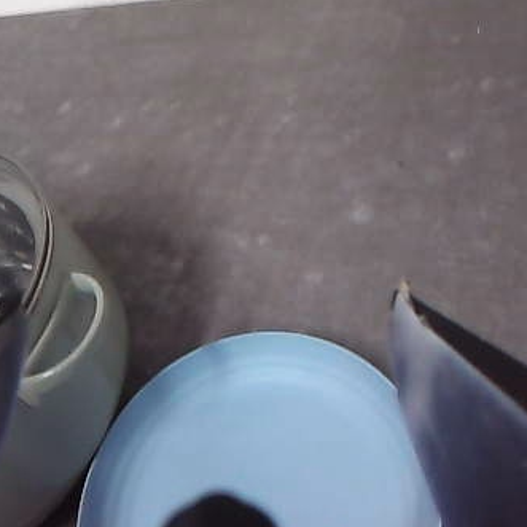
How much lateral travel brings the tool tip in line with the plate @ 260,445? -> 3.1 cm to the right.
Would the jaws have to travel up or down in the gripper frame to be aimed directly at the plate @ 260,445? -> Down.
